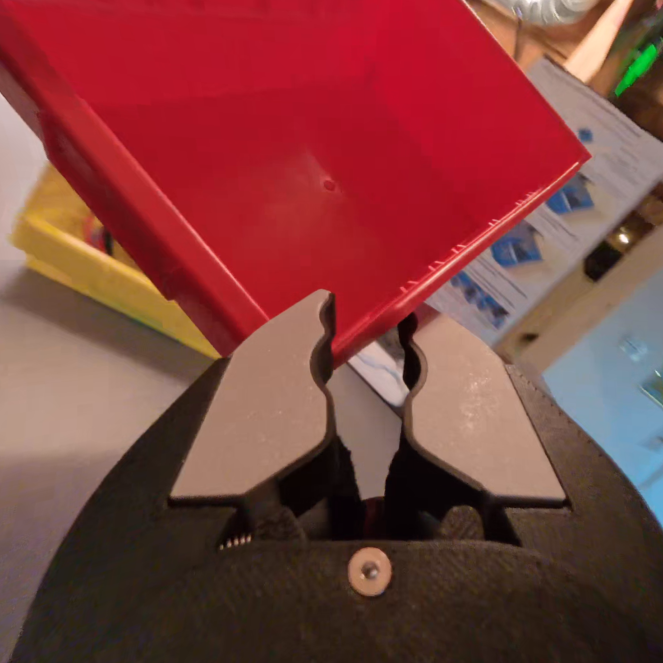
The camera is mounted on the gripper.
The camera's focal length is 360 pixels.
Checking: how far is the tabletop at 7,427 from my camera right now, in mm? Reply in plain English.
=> The depth of the tabletop at 7,427 is 236 millimetres.
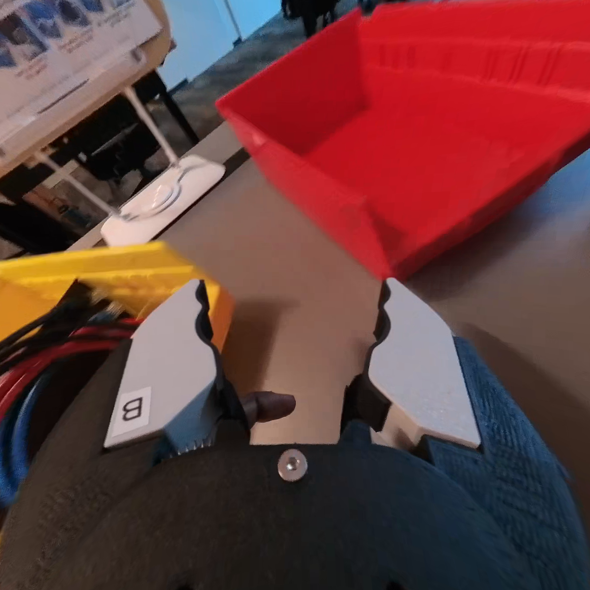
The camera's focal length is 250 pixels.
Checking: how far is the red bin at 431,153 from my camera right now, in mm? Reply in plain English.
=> The depth of the red bin at 431,153 is 274 millimetres.
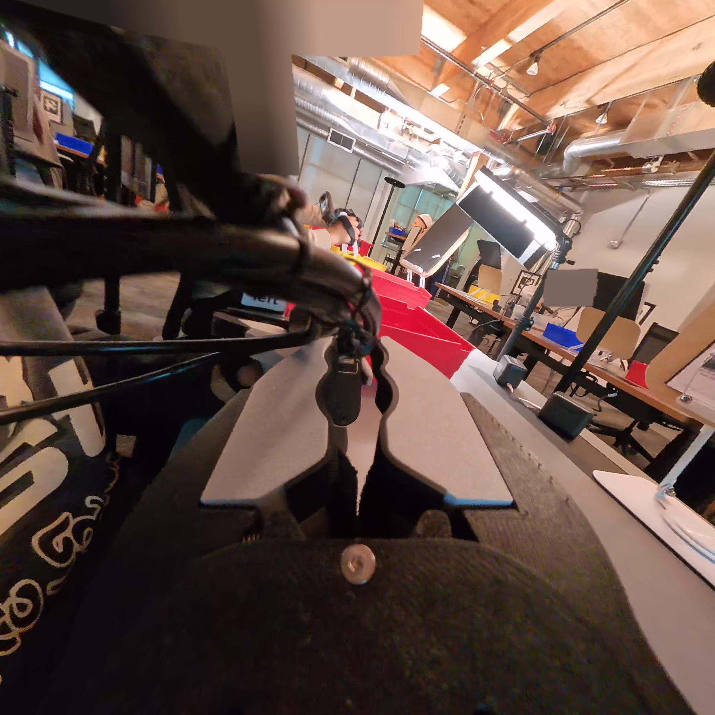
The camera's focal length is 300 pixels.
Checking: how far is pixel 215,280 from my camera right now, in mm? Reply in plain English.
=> The depth of pixel 215,280 is 66 millimetres.
